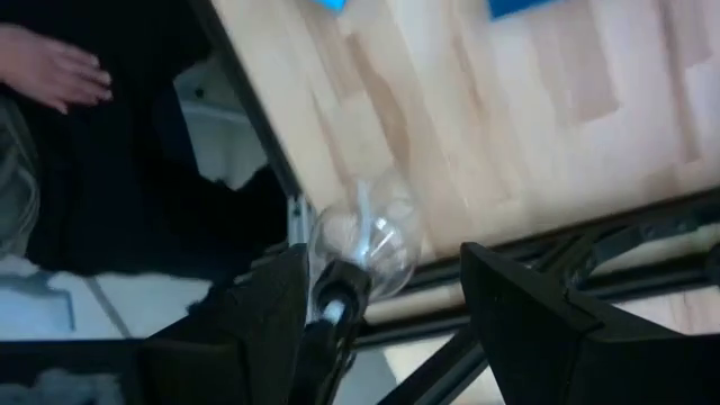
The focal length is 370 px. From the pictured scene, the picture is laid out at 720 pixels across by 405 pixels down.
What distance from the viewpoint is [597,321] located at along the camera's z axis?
0.06m

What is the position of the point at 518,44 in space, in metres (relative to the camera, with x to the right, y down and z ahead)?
(0.123, -0.121, 0.281)

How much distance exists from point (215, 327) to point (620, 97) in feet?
1.07

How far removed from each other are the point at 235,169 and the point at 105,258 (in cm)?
78.8

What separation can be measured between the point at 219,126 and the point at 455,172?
47.94 inches

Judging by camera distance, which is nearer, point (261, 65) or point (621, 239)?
point (621, 239)

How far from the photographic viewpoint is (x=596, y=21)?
264 millimetres

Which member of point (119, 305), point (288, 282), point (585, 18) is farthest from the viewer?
point (119, 305)

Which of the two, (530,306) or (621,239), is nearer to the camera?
(530,306)

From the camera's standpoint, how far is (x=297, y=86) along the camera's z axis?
0.33 metres

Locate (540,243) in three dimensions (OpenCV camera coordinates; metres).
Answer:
(0.161, 0.038, 0.324)

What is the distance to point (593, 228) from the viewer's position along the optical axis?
0.30 meters

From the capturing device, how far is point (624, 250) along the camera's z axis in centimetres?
28.2

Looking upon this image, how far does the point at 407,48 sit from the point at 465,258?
242 millimetres

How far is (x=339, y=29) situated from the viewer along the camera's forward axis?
1.010ft

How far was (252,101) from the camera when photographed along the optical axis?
1.140 feet

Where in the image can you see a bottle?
[366,243]

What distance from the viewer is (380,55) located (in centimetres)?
30.7
